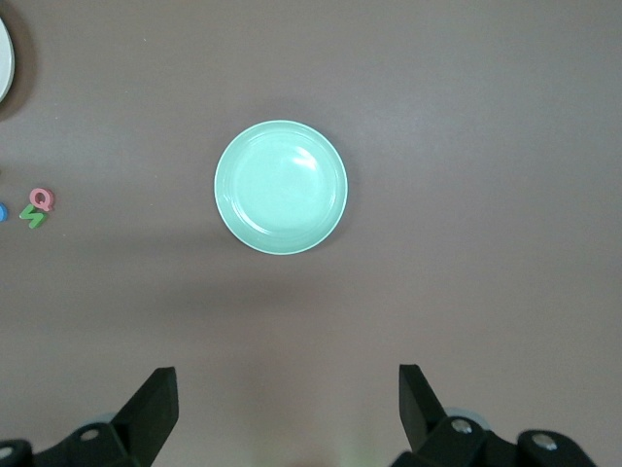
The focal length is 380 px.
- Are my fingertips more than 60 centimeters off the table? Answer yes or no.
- no
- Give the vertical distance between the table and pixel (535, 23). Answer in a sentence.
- Its height is 0.0 centimeters.
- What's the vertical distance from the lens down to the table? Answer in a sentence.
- The camera is at 58.1 centimeters.
